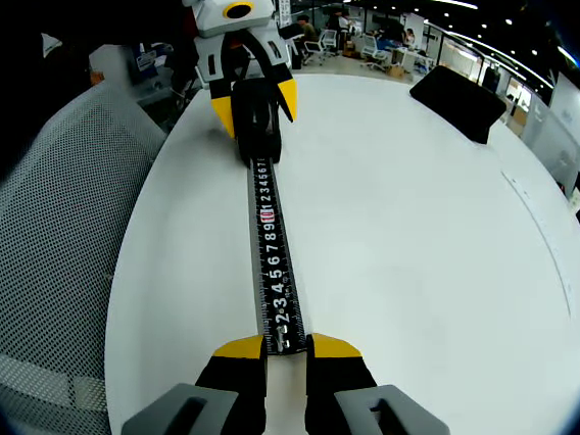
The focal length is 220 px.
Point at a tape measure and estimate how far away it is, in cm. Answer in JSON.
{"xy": [283, 331], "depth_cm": 11.7}
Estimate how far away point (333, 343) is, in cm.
9.2
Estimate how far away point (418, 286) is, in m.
0.142
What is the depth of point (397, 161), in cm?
22.5
